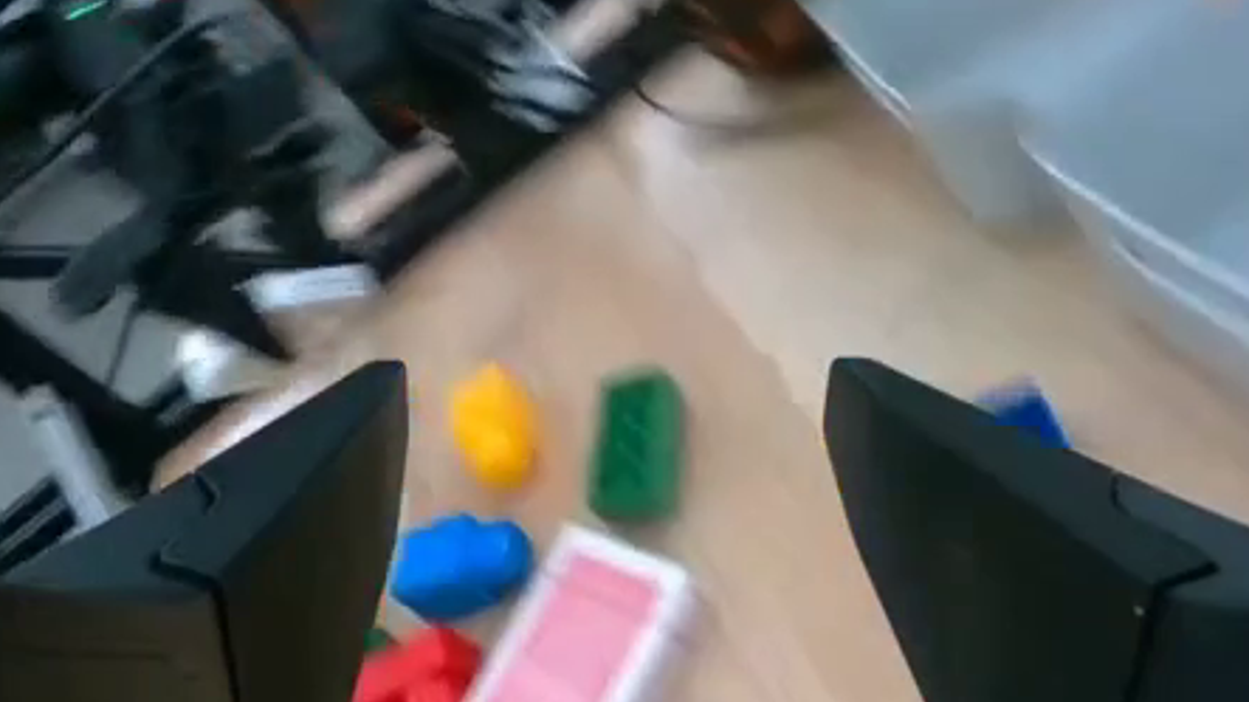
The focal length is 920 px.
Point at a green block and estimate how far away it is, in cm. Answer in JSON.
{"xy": [638, 458], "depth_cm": 37.9}
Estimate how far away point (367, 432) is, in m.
0.086
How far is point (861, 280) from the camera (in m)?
0.398
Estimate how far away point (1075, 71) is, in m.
0.402
